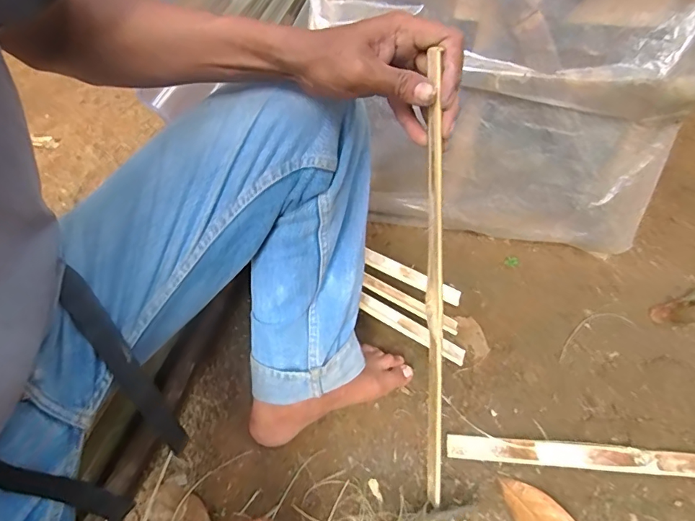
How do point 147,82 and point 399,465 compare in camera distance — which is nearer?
point 147,82

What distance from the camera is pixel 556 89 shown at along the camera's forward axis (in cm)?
60.4

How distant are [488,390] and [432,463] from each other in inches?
6.90

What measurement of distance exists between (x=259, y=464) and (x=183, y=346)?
19.5cm

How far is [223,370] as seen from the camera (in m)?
0.684

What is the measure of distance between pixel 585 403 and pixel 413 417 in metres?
0.237

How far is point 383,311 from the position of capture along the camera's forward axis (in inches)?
27.50

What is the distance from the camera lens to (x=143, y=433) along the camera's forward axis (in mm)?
574

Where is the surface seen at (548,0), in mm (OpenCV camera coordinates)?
(242, -317, 562)

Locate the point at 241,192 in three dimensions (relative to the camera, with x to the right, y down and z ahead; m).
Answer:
(-0.095, -0.062, 0.401)

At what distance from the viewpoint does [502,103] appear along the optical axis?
63.9 centimetres

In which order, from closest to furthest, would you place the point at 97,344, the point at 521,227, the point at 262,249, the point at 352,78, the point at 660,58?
the point at 352,78 → the point at 97,344 → the point at 262,249 → the point at 660,58 → the point at 521,227

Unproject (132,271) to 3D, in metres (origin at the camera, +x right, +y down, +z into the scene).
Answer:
(-0.191, 0.009, 0.390)

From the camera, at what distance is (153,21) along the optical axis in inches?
13.86

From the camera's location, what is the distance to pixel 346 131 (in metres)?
0.420

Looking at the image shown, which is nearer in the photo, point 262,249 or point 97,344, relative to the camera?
point 97,344

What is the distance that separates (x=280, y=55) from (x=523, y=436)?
55.1 cm

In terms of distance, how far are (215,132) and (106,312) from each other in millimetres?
185

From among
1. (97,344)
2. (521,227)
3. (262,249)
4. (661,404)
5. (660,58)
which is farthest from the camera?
(521,227)

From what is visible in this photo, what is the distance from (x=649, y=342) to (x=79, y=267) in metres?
0.766

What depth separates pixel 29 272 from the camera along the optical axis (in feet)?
1.030

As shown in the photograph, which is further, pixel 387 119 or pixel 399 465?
pixel 387 119

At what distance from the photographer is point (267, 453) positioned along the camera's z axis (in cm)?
61.3
